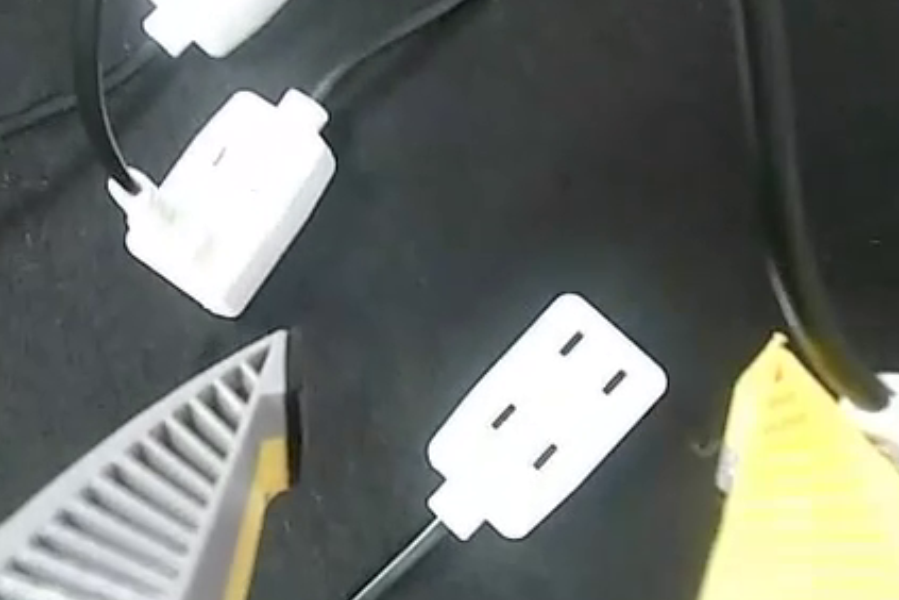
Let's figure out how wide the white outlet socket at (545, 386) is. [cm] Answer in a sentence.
The real-world width of the white outlet socket at (545, 386) is close to 3.0 centimetres.

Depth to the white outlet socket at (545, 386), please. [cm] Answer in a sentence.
The estimated depth of the white outlet socket at (545, 386) from the camera is 21.3 centimetres.

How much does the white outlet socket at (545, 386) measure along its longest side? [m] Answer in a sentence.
The length of the white outlet socket at (545, 386) is about 0.057 metres.

